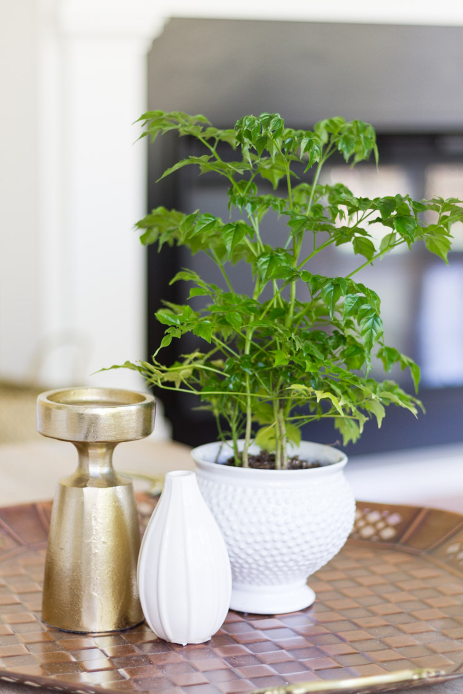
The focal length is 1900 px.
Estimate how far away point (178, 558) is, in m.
1.525
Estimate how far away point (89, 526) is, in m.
1.562
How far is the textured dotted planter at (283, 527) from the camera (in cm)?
159.1
